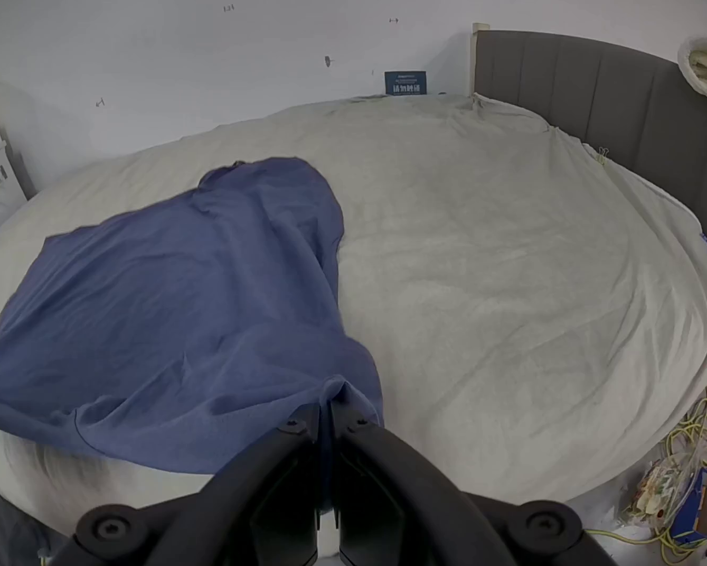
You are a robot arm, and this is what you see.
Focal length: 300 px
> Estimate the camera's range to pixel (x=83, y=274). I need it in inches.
roughly 13.3 inches
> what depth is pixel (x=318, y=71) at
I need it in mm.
roughly 967 millimeters
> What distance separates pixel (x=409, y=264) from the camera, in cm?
roughly 33.4 centimeters
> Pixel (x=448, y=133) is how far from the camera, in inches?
roughly 24.9 inches
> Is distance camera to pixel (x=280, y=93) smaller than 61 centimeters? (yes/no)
no
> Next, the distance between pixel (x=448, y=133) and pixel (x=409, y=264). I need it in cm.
roughly 47.2 centimeters
